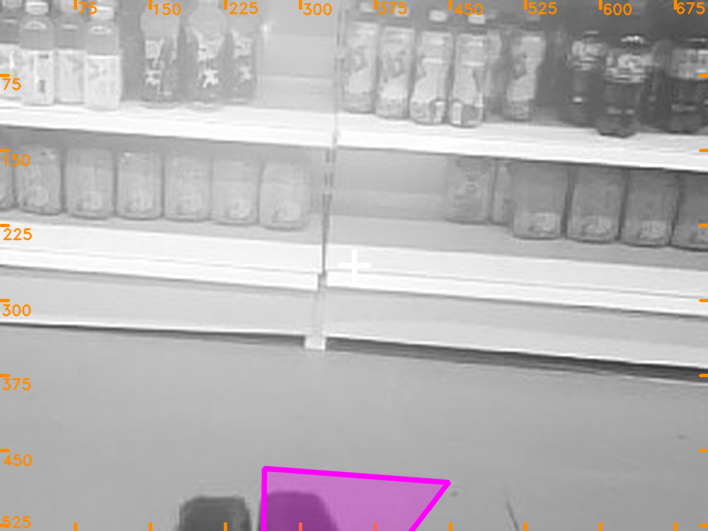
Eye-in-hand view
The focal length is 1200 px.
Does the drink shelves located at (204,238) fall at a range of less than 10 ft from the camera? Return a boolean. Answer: True
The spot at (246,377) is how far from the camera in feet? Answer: 7.0
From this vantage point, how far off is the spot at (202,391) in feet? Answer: 6.8
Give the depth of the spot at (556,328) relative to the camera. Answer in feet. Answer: 7.3
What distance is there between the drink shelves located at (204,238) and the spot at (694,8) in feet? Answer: 3.3
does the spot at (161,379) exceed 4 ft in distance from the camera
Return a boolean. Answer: True
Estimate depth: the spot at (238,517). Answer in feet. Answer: 0.4
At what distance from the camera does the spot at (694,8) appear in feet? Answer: 7.6
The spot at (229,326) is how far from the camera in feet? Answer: 7.3
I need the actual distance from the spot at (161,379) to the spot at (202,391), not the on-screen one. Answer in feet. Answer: 0.3
